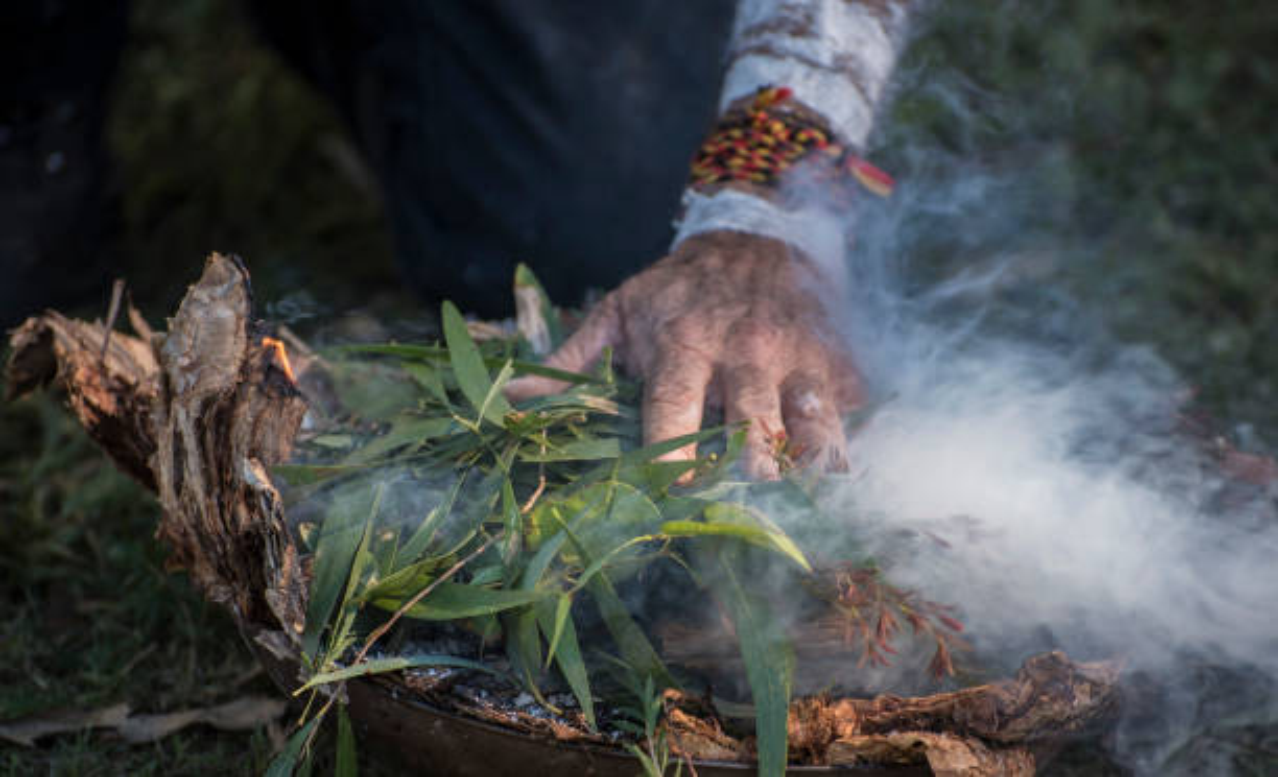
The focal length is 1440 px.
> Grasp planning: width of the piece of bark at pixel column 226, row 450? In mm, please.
49 millimeters or so.
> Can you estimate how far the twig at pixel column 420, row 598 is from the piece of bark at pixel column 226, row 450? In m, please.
Best guess: 0.09 meters.
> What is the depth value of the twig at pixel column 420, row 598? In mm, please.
About 504 millimeters.
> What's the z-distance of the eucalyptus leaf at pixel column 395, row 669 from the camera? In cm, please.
Somewhere near 50 centimeters.
